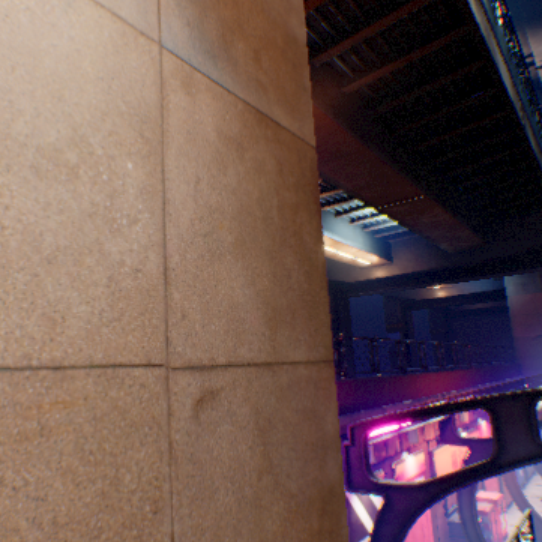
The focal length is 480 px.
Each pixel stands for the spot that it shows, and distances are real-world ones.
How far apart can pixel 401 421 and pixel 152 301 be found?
368 inches

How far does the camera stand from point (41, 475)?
1412 millimetres

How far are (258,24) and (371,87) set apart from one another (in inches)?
498

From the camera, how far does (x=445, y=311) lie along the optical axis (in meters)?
57.9

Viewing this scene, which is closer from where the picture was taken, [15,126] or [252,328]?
[15,126]

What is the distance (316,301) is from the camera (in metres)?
3.13

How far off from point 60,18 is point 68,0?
0.10 m

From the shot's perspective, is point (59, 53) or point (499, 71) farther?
point (499, 71)

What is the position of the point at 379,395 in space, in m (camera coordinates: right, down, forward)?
(3.13, 3.74, 14.64)

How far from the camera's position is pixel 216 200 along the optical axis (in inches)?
95.3

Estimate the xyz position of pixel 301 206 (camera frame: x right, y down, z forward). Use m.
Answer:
(0.18, -0.41, 3.17)

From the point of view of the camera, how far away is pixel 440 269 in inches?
1205

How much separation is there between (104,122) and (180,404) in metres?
1.20

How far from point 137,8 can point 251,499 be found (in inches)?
91.8

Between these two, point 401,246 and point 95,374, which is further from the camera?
point 401,246

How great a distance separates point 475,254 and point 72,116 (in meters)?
29.9

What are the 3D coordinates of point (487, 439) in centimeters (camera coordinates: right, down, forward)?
(671, 534, 1584)

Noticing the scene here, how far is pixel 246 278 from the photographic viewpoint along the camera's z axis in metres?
2.53

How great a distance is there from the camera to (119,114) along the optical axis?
196 centimetres

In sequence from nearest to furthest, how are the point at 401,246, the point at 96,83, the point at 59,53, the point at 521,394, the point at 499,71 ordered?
1. the point at 59,53
2. the point at 96,83
3. the point at 521,394
4. the point at 499,71
5. the point at 401,246

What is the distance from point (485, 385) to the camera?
2550cm

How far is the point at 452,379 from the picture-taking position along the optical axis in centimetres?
2150

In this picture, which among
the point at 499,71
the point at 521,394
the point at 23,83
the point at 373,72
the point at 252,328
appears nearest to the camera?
the point at 23,83
